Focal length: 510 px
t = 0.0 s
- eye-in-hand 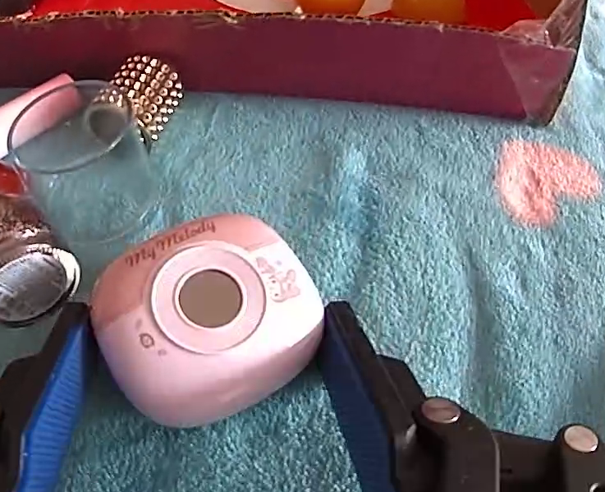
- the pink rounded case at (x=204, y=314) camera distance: 10.3 centimeters.
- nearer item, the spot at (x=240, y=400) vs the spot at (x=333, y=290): The spot at (x=240, y=400).
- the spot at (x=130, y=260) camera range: 11.0 centimeters.
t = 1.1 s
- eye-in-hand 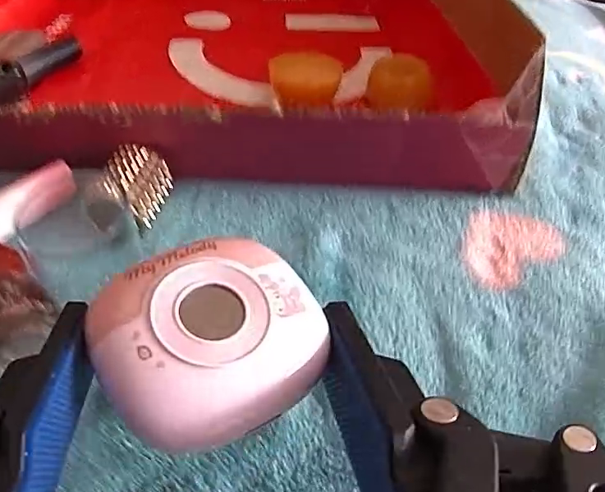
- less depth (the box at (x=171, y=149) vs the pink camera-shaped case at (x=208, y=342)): The pink camera-shaped case.
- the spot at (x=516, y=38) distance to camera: 17.7 centimeters.
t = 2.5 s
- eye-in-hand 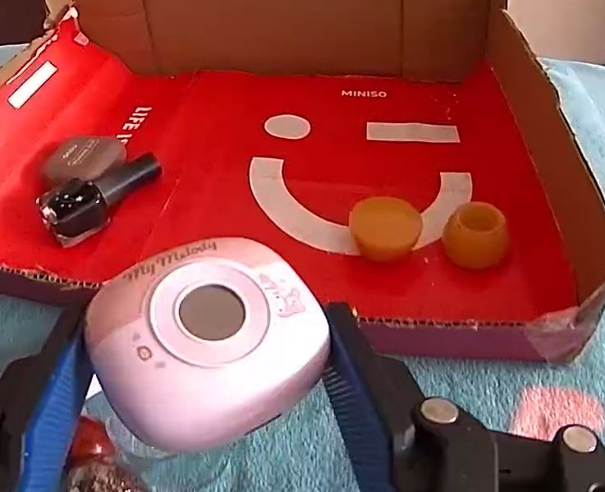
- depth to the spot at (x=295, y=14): 35.9 centimeters.
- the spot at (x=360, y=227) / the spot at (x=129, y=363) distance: 16.9 centimeters.
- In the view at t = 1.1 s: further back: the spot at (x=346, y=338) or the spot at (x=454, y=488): The spot at (x=346, y=338).
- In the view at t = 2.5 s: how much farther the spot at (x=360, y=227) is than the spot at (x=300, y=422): 5.0 centimeters.
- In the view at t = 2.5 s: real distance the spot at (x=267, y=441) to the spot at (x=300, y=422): 1.5 centimeters.
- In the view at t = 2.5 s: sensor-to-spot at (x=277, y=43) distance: 37.9 centimeters.
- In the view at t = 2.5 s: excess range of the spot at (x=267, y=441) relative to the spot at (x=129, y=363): 9.8 centimeters.
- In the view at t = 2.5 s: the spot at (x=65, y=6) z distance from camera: 35.7 centimeters.
